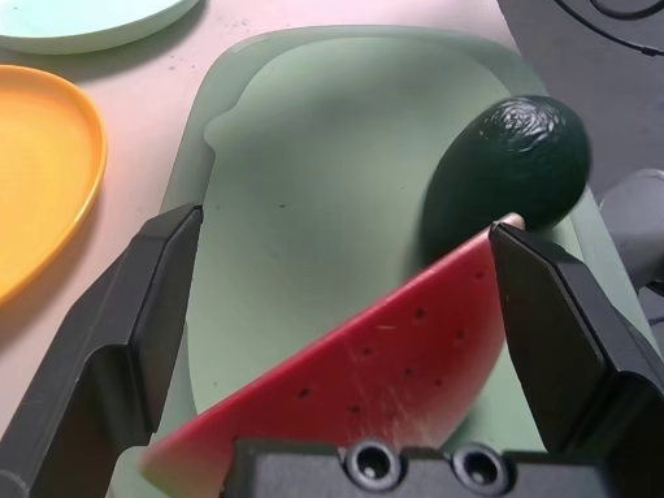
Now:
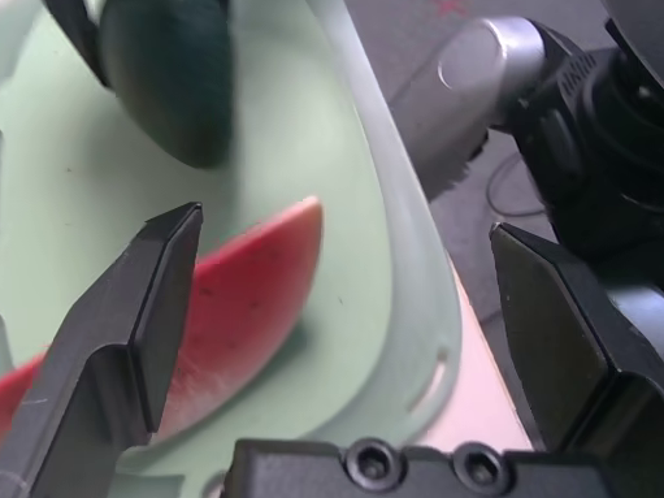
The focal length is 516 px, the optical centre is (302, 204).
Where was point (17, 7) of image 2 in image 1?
[249, 54]
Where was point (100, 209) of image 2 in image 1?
[292, 246]
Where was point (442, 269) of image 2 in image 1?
hidden
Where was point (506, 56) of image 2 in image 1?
out of view
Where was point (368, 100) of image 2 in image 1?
hidden
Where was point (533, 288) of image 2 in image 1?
on the gripper
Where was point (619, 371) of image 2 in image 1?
on the gripper
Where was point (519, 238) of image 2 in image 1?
on the gripper
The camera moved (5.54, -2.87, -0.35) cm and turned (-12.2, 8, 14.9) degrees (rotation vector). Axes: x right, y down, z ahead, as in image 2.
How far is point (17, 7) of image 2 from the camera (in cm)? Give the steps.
Match in image 1: (249, 54)
Lens distortion: small
Without the rotation = (249, 54) rotated by (12.2, -8, -14.9) degrees = (110, -49)
Shift in x = 110 − 17 = 93 px
Pixels from centre = 110 − 302 = -192 px
Depth = (focal length × move right − pixels from centre × move ahead) ÷ shift = (516 × 5.54 − (-192) × (-0.35)) ÷ 93 = (2858.64 − 67.2) ÷ 93 = 2791.44 ÷ 93 = 30.0 cm
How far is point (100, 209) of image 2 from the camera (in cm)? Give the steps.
Match in image 1: (292, 246)
Lens distortion: small
Without the rotation = (292, 246) rotated by (12.2, -8, -14.9) degrees = (217, 147)
Shift in x = 217 − 100 = 117 px
Pixels from centre = 217 − 302 = -85 px
Depth = (focal length × move right − pixels from centre × move ahead) ÷ shift = (516 × 5.54 − (-85) × (-0.35)) ÷ 117 = (2858.64 − 29.75) ÷ 117 = 2828.89 ÷ 117 = 24.2 cm
